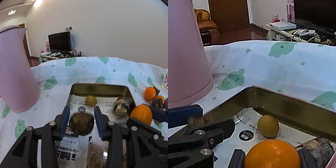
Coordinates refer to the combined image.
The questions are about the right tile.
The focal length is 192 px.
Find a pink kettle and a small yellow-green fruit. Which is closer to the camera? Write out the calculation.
Pink kettle: pixel (168, 40), depth ~ 26.2 cm
Small yellow-green fruit: pixel (268, 126), depth ~ 22.8 cm
Comparison: 22.8 < 26.2
Closer: small yellow-green fruit
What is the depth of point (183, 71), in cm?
29.8
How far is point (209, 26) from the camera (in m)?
3.083
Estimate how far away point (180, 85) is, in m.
0.302
